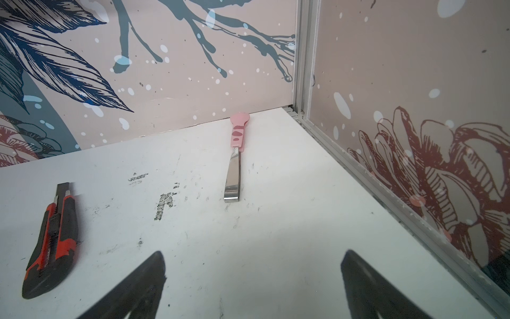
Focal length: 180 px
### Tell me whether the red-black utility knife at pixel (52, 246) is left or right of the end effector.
Left.

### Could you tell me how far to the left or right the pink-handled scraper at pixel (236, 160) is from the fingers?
28 millimeters left.

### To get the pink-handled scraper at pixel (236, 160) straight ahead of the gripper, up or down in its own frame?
Down.

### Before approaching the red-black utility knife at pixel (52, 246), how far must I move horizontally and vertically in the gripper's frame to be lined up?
245 millimeters left and 102 millimeters down.

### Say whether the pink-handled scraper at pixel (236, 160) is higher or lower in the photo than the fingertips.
Higher.

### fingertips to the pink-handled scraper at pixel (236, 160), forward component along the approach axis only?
210 millimeters.

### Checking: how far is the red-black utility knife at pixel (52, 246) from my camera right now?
218 millimeters.

